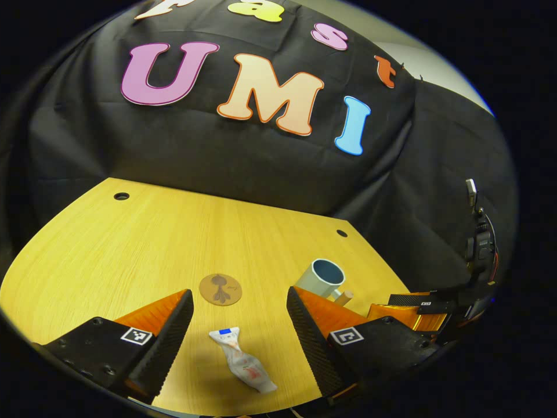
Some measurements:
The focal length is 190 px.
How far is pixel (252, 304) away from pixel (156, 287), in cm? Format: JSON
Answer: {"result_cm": 18.4}
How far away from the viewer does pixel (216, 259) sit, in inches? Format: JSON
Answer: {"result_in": 15.2}
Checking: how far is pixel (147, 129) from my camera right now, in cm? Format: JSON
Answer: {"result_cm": 45.2}
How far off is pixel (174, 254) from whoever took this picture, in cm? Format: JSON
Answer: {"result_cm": 34.1}
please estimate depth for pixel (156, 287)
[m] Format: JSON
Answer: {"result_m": 0.248}
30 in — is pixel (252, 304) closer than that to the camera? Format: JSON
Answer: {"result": true}
